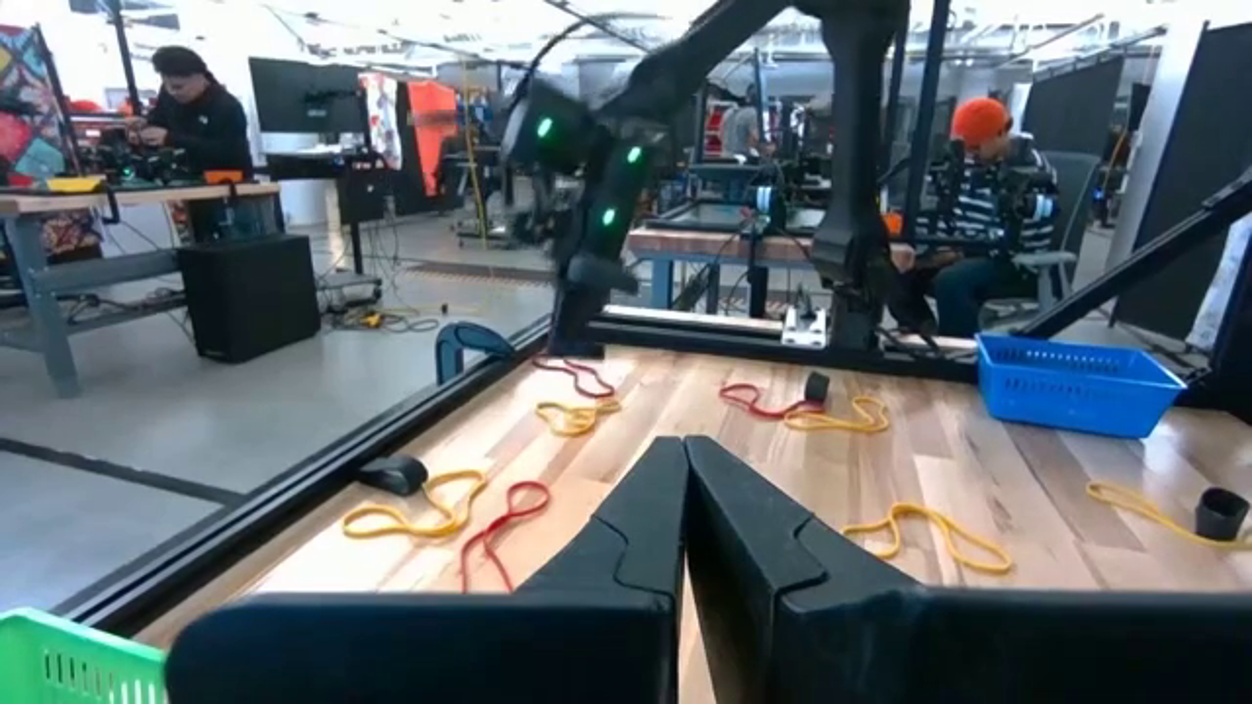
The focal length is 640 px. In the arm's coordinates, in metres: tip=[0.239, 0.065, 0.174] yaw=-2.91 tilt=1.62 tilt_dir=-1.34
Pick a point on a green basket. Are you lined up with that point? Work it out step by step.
Green basket: pixel (67, 663)
Going straight down, the gripper lands: below the image
Error right in the image ~ -0.233 m
Error up in the image ~ 0.101 m
Image right, in the arm's axes = (cos(yaw), sin(yaw)) = (cos(-2.91), sin(-2.91)) = (-0.973, -0.230)
Image up, in the arm's axes = (-sin(yaw), cos(yaw)) = (0.230, -0.973)
Move = error right * image right + error up * image up = -0.233 * (-0.973, -0.230) + 0.101 * (0.230, -0.973) = (0.250, -0.045) m
New position = tip + move = (0.239, 0.065) + (0.250, -0.045) = (0.489, 0.020) m
Distance to move = sqrt(0.250**2 + (-0.045)**2) = 0.254 m
Lined up (within 0.02 m)? 0.254 >= 0.02, so no
